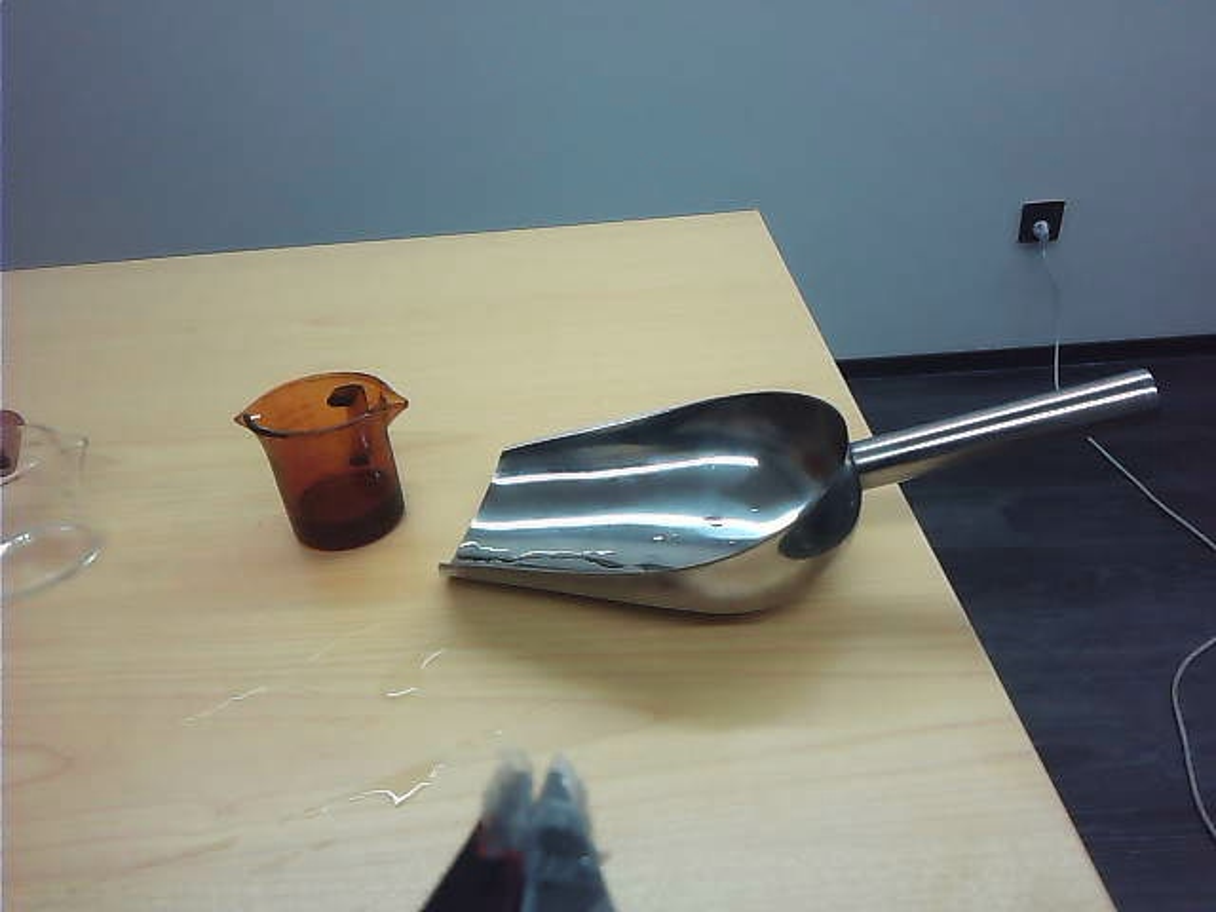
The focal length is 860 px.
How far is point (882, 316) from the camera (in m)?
2.00
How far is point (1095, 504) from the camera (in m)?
1.61
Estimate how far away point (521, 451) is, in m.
0.40
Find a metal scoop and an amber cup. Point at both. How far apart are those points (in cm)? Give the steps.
Metal scoop: at (711, 504), depth ≈ 37.4 cm
Amber cup: at (318, 426), depth ≈ 39.5 cm
Offset in the image plane ≈ 18.1 cm
Depth offset = 39.5 - 37.4 = 2.1 cm
Straight-line distance = sqrt(offset in the image plane^2 + depth offset^2) = sqrt(18.1^2 + 2.1^2) = 18.2 cm
